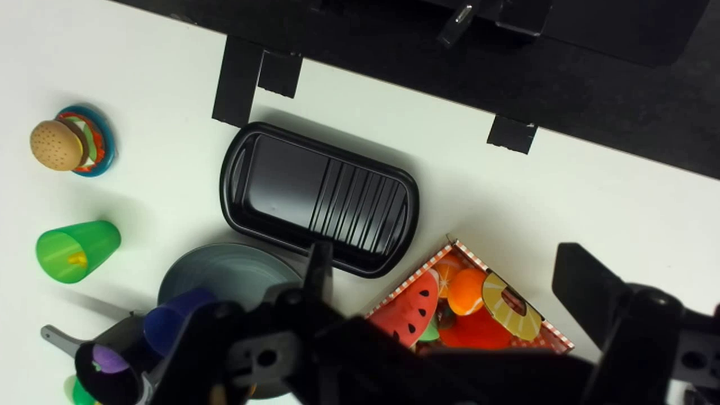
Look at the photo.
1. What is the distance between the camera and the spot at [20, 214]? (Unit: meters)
0.65 meters.
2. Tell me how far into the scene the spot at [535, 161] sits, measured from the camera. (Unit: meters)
0.49 meters.
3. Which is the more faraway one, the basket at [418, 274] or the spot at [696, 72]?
The spot at [696, 72].
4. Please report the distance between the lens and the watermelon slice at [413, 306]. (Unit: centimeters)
45 centimeters.
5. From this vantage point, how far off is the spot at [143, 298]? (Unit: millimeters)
654 millimeters.
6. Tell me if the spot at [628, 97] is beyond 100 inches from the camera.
No.
